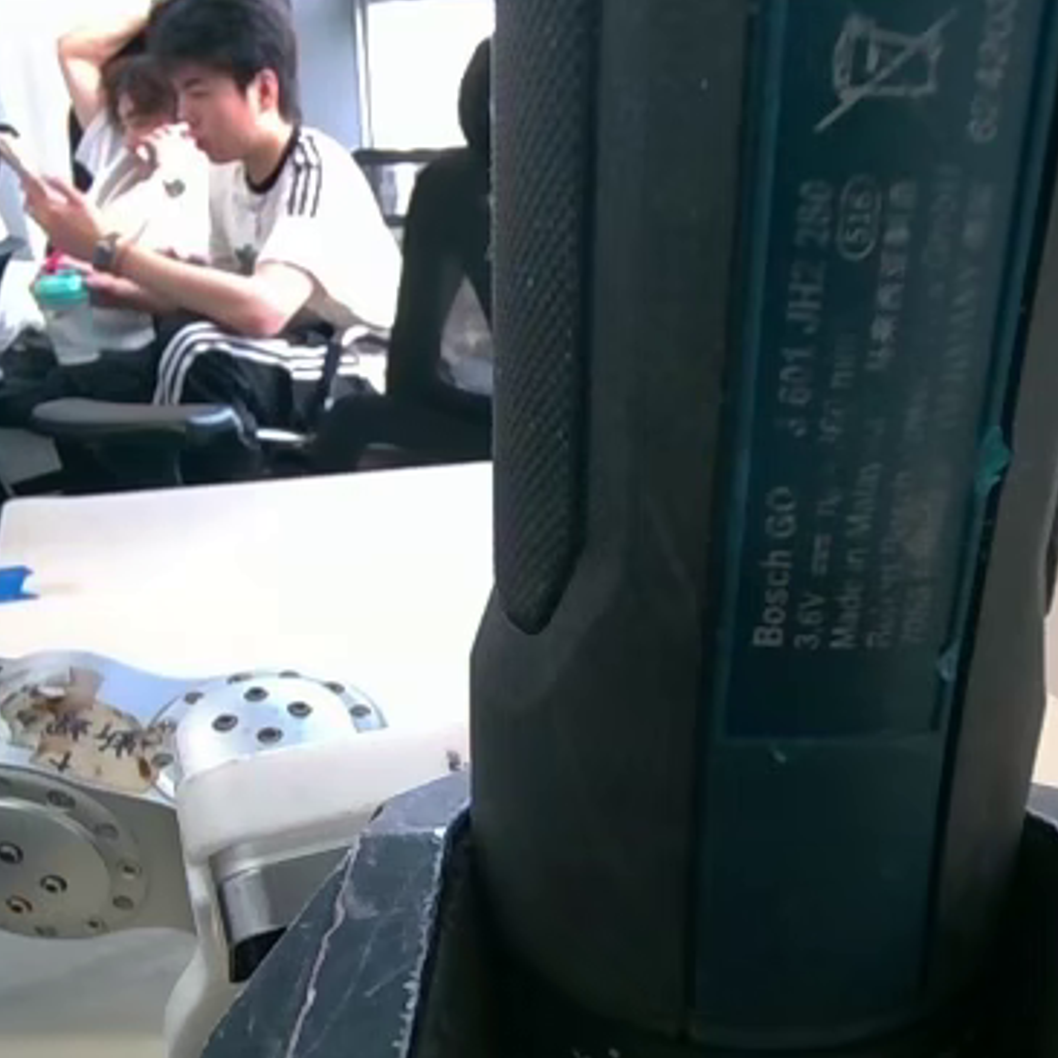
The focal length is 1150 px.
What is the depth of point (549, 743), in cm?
6.7
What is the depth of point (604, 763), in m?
0.065
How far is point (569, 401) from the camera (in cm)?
6.1
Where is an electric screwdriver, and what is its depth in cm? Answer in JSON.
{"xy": [807, 224], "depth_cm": 5.5}
